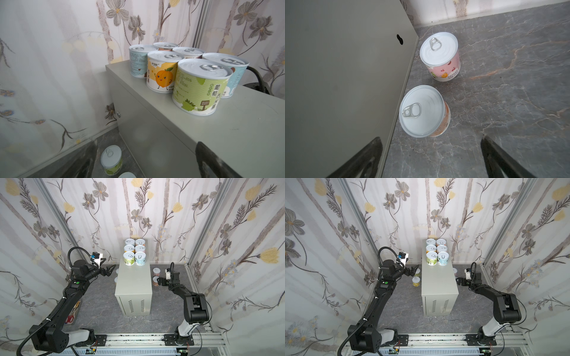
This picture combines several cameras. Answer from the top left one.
Seen from the wrist camera, the yellow peach tin at 162,73 is offset from the fingertips by 1.3 inches to the right.
The lateral offset of the green grape tin at 198,92 from the gripper fingertips is 3.0 inches to the right.
Along the gripper's pointing direction, the green grape tin at 198,92 lies ahead of the fingertips by 2.3 inches.
